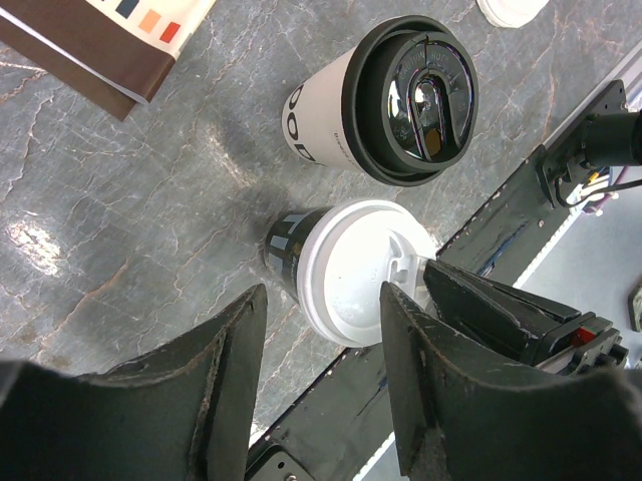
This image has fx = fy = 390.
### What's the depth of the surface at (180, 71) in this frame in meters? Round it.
~0.25 m

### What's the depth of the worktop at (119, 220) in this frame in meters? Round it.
~0.25 m

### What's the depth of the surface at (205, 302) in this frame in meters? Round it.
~0.29 m

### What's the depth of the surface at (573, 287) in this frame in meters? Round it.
~0.55 m

